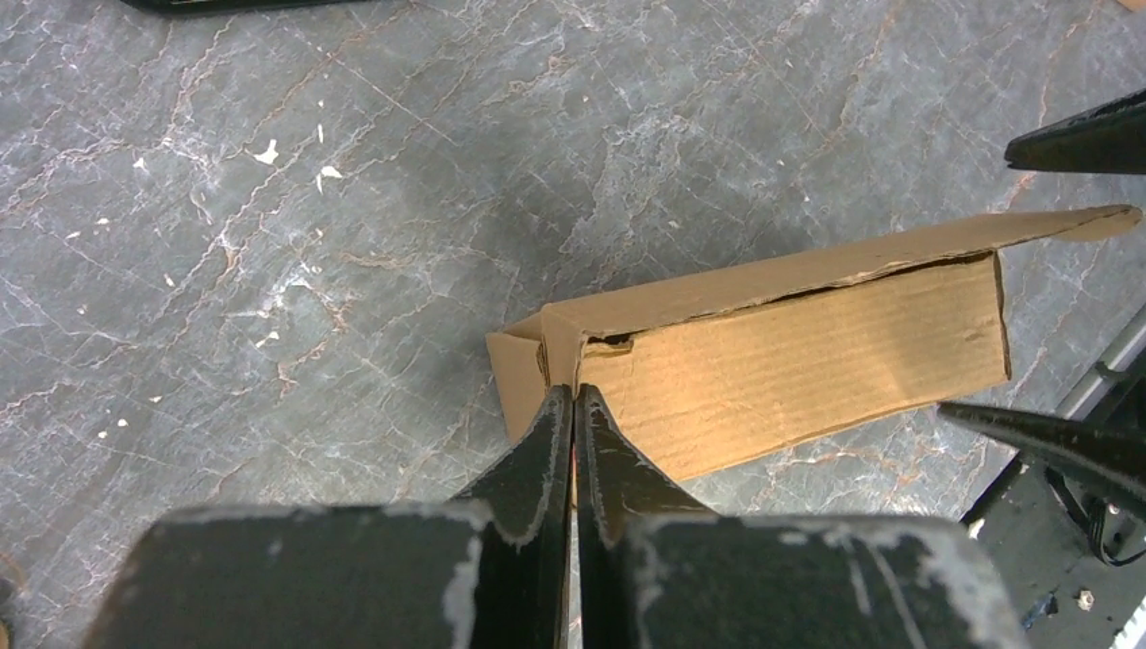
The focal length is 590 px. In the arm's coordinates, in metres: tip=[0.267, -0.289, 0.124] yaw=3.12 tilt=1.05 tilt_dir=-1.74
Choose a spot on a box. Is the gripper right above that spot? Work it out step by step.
Box: pixel (750, 357)
Going straight down, the gripper lands at: (512, 405)
Error right in the picture ≈ 0.062 m
Error up in the picture ≈ 0.013 m
Picture right, in the arm's axes = (cos(yaw), sin(yaw)) = (cos(3.12), sin(3.12)) = (-1.000, 0.022)
Picture up, in the arm's axes = (-sin(yaw), cos(yaw)) = (-0.022, -1.000)
Move = error right × picture right + error up × picture up = 0.062 × (-1.000, 0.022) + 0.013 × (-0.022, -1.000) = (-0.062, -0.012) m
Goal = tip + move = (0.267, -0.289) + (-0.062, -0.012) = (0.205, -0.301) m
Length of the move = √((-0.062)² + (-0.012)²) = 0.063 m
Lined up (within 0.02 m)? 0.063 ≥ 0.02, so no
